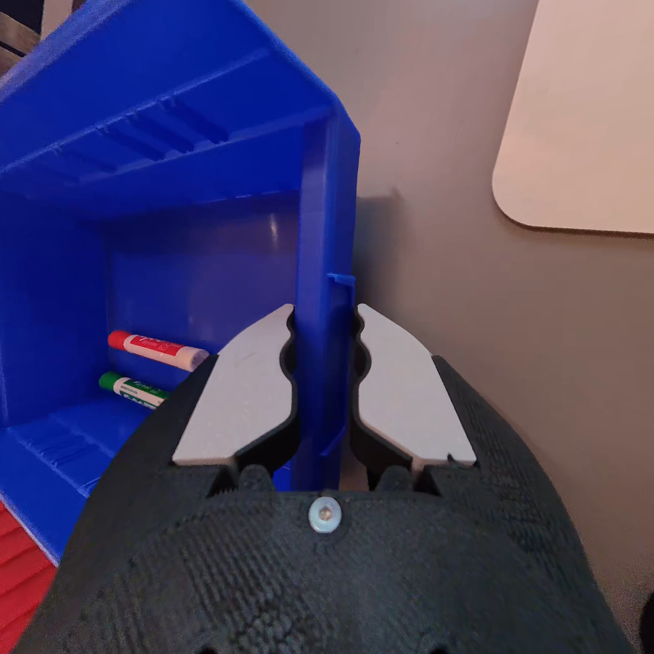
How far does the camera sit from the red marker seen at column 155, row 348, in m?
0.217 m
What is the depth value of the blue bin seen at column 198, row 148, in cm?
13.3 cm
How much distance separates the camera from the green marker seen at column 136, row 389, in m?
0.240 m
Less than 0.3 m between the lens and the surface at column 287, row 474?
yes
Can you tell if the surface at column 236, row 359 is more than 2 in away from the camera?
yes
